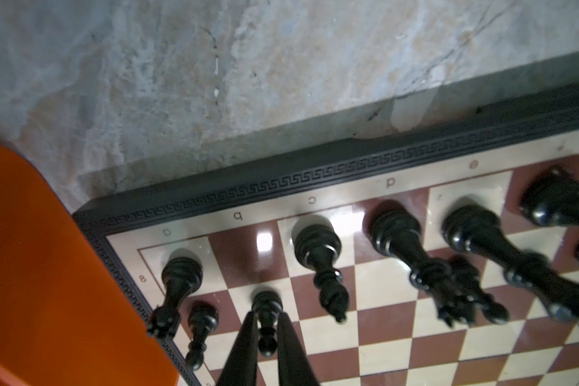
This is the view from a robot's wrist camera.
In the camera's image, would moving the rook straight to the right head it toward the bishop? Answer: yes
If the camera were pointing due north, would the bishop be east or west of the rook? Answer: east
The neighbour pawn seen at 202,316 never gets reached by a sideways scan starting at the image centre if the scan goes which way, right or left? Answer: right
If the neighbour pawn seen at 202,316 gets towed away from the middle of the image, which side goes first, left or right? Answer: left
